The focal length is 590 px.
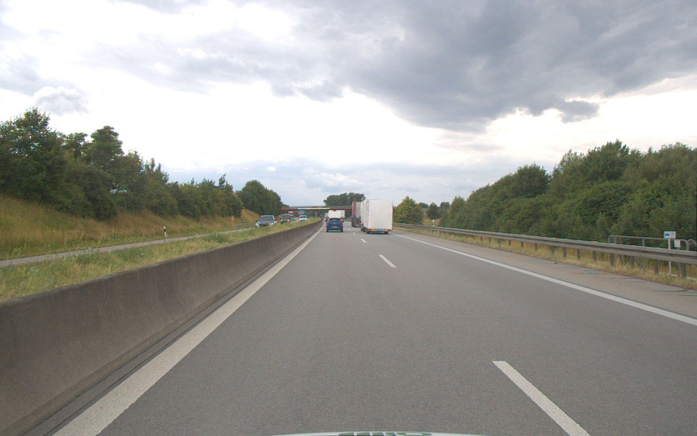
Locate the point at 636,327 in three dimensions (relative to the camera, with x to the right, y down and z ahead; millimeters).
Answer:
(4016, 1531, 8338)

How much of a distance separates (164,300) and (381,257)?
15017mm

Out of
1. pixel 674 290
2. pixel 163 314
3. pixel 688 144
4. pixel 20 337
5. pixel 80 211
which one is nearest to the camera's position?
pixel 20 337

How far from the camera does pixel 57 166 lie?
4530 cm

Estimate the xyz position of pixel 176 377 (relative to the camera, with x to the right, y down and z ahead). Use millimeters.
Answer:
(-1673, 1460, 5514)

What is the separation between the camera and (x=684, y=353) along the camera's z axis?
6647mm

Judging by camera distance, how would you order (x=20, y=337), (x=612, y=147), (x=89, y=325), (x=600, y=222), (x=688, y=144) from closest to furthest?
1. (x=20, y=337)
2. (x=89, y=325)
3. (x=600, y=222)
4. (x=688, y=144)
5. (x=612, y=147)

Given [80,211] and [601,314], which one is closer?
[601,314]

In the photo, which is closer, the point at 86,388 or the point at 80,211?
the point at 86,388

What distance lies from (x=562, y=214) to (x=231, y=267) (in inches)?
2466

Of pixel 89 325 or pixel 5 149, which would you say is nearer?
pixel 89 325

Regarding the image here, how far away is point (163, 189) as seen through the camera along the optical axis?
73.5m

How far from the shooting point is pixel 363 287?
12673 millimetres

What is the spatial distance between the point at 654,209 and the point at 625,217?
3502 millimetres

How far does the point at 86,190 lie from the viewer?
170ft

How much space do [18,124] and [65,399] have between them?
46.7 metres

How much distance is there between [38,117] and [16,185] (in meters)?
6.26

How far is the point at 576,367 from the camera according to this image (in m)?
6.00

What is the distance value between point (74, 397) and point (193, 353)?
5.88ft

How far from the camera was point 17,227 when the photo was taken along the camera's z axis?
37.5 m

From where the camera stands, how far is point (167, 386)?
5.20m

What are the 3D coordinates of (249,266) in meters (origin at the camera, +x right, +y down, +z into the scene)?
(-2.65, 1.26, 14.78)

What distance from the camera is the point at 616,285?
13432mm
